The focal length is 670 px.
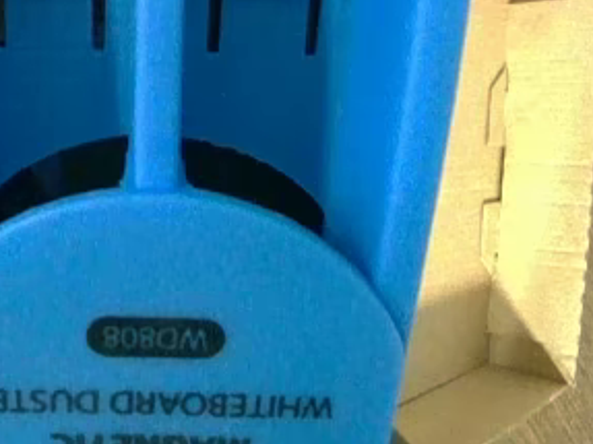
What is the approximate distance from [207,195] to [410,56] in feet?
0.074

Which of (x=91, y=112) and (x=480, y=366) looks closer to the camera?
(x=91, y=112)

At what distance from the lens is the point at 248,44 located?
0.073 m

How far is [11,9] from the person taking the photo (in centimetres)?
6.5

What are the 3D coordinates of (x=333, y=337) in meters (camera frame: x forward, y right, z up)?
(0.066, 0.003, -0.011)

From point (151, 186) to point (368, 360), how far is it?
27mm

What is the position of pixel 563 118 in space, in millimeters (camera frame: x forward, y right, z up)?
(335, 117, 47)

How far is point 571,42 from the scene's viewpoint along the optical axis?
32.9 cm

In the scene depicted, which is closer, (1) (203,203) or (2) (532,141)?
(1) (203,203)

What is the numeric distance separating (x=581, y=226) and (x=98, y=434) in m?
0.308

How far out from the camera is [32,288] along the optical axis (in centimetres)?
5.8

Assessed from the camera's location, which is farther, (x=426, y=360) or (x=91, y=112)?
(x=426, y=360)

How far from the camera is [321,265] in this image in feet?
0.208

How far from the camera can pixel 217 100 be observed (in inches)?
2.87

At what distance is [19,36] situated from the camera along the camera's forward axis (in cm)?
6.6

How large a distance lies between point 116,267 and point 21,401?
17 mm

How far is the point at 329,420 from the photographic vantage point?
69mm

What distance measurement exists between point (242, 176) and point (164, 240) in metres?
0.018

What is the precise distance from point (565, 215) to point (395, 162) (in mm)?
295

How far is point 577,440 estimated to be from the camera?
1.446 ft

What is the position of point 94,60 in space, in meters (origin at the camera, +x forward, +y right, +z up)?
(0.068, -0.021, 0.017)
